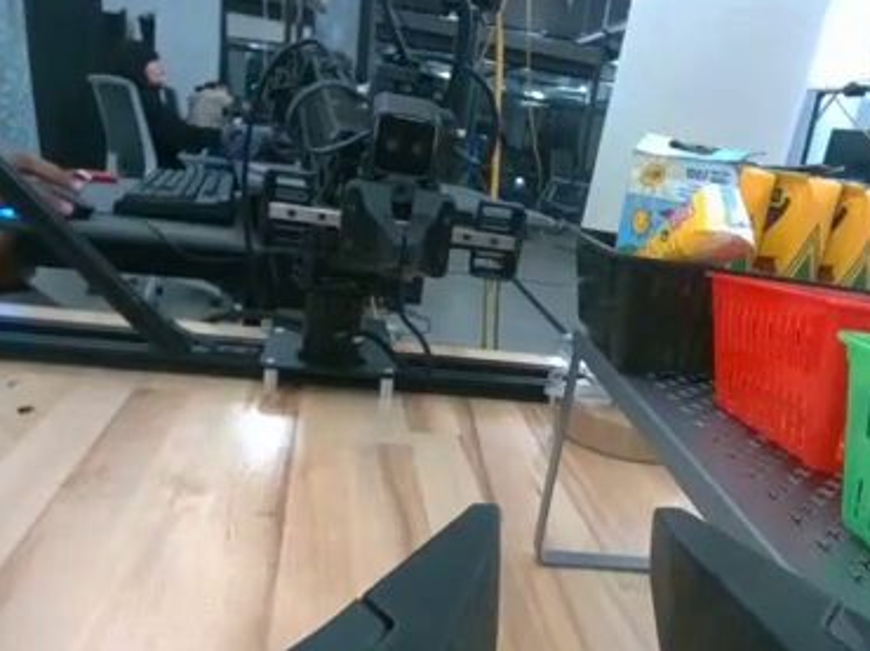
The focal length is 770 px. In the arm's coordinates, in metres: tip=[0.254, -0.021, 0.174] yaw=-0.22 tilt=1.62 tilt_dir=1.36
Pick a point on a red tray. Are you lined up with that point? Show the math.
Red tray: at (777, 320)
Spot straight below the gripper: below the image
Offset right in the image ≈ 0.087 m
Offset up in the image ≈ 0.184 m
Image right, in the arm's axes = (cos(yaw), sin(yaw)) = (cos(-0.22), sin(-0.22)) = (0.976, -0.218)
Image up, in the arm's axes = (-sin(yaw), cos(yaw)) = (0.218, 0.976)
Move = offset right · image right + offset up · image up = 0.087 · (0.976, -0.218) + 0.184 · (0.218, 0.976) = (0.125, 0.161) m
Goal = tip + move = (0.254, -0.021) + (0.125, 0.161) = (0.379, 0.140) m
Length of the move = √(0.125² + 0.161²) = 0.204 m
Lined up (within 0.02 m)? 0.204 ≥ 0.02, so no
